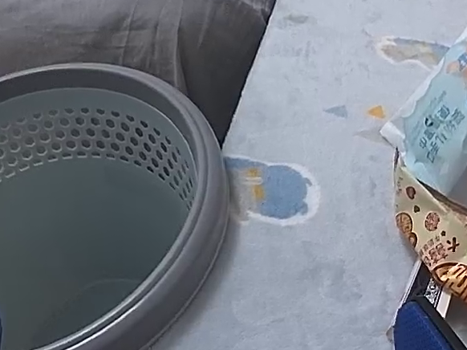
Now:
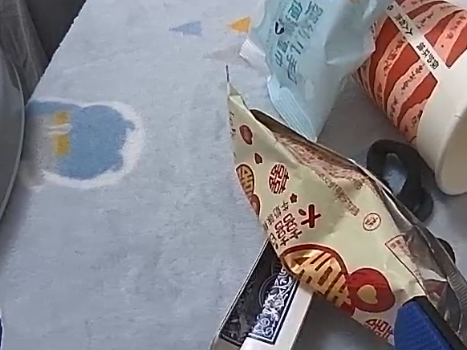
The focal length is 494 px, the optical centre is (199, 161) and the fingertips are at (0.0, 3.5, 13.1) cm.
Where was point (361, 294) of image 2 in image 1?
out of view
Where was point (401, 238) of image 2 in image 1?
out of view
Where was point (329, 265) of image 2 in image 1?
[464, 274]
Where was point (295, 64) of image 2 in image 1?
[437, 149]
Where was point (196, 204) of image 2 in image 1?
[364, 239]
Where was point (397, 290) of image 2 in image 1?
out of view
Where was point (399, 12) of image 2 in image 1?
out of view
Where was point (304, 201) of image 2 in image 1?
[449, 235]
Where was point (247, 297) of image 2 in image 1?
[411, 296]
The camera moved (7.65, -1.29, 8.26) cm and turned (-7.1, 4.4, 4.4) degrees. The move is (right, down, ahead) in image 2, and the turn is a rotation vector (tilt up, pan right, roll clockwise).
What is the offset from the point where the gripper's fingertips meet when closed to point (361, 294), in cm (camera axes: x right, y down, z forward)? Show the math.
In image 1: out of view, so can't triangulate
Estimated depth ≈ 13.6 cm
Right of the camera ≈ 4.8 cm
Down from the camera ≈ 3.9 cm
Offset = (right, down, depth) - fingertips = (4.8, 3.9, 13.6) - (0.0, 3.5, 13.1) = (4.8, 0.4, 0.5) cm
Would the fingertips close on that exact spot? maybe
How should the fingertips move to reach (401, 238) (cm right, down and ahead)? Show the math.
In image 1: out of view, so can't triangulate
Estimated depth ≈ 13.6 cm
Right of the camera ≈ 6.0 cm
Down from the camera ≈ 2.3 cm
Offset = (right, down, depth) - fingertips = (6.0, 2.3, 13.6) - (0.0, 3.5, 13.1) = (6.0, -1.2, 0.5) cm
Would the fingertips close on that exact spot? no
